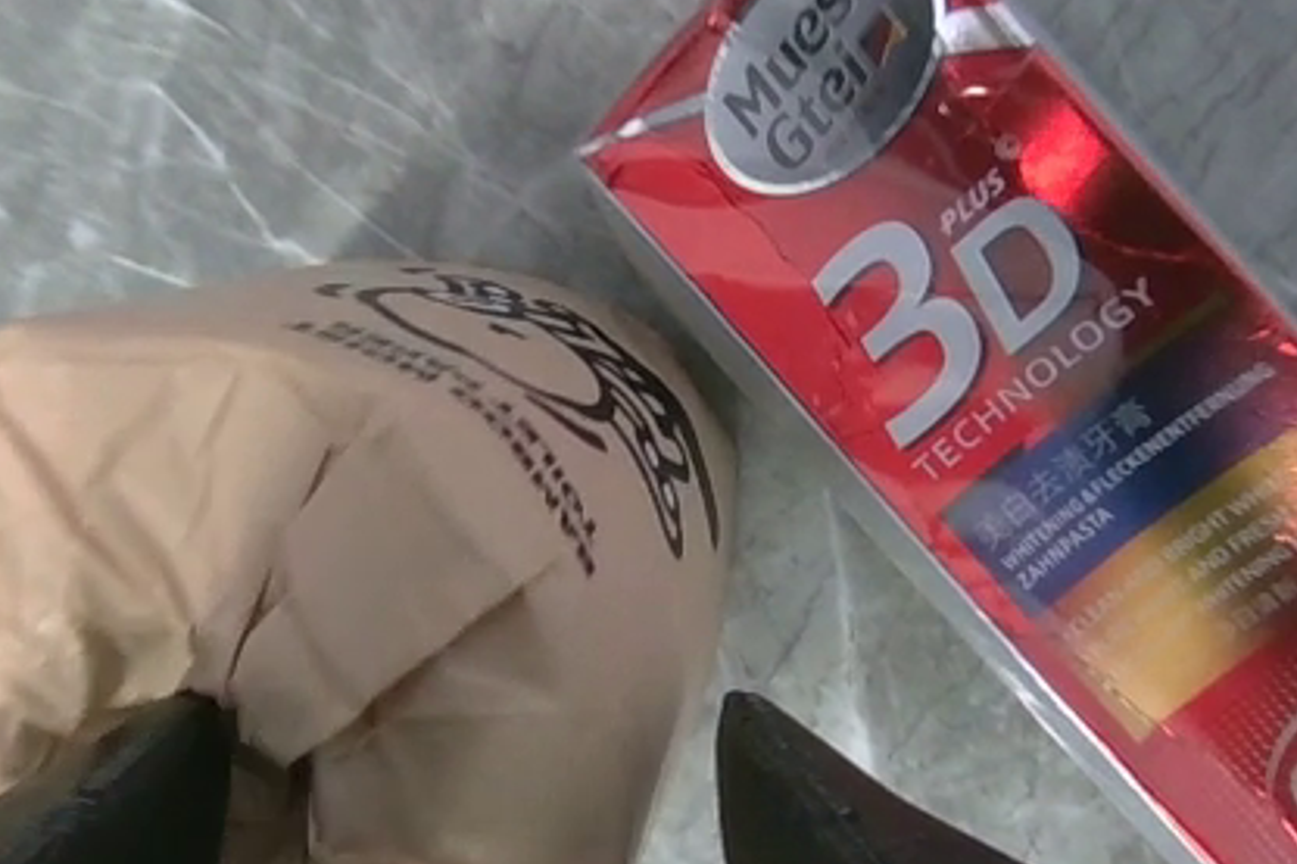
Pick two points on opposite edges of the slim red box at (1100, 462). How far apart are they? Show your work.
Real span ≈ 5.8 cm
Endpoints: (943, 602), (1279, 305)
Span in pixels = sqrt((1279 - 943)^2 + (602 - 305)^2) = 448 px
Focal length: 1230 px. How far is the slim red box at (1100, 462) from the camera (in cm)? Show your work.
Depth = focal length * real span / span in pixels = 1230 * 5.8 / 448 = 15.9 cm
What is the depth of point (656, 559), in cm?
14.3
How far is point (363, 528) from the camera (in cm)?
11.4
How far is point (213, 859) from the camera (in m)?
0.138
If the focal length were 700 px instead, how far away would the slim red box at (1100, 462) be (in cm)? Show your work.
Depth = focal length * real span / span in pixels = 700 * 5.8 / 448 = 9.1 cm
